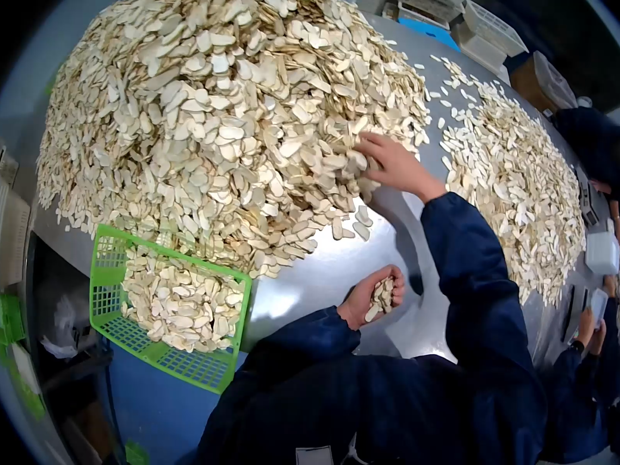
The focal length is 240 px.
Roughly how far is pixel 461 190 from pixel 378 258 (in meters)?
0.26

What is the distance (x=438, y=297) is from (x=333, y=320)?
0.24 meters

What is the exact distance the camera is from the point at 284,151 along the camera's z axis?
36.5 cm

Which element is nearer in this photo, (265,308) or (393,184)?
(393,184)

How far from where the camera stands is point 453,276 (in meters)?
0.32

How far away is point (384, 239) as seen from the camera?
44.9 centimetres

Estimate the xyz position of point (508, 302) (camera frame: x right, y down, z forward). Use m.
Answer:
(0.272, 0.094, 0.234)

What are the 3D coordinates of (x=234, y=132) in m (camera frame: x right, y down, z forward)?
(-0.100, -0.130, 0.279)

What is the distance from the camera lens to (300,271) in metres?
0.44

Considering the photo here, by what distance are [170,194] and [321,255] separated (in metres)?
0.29

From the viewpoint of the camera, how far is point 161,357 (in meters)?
0.34

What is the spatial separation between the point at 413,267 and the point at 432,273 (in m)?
0.05

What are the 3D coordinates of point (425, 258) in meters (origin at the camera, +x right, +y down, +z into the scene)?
(0.237, 0.051, 0.448)

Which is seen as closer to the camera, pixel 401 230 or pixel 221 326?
pixel 221 326

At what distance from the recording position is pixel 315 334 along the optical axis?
0.36m

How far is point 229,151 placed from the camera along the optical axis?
291 mm

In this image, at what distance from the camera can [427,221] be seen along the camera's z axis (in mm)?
342

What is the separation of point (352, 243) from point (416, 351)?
0.901ft

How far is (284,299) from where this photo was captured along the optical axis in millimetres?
436

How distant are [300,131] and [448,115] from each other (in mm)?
444
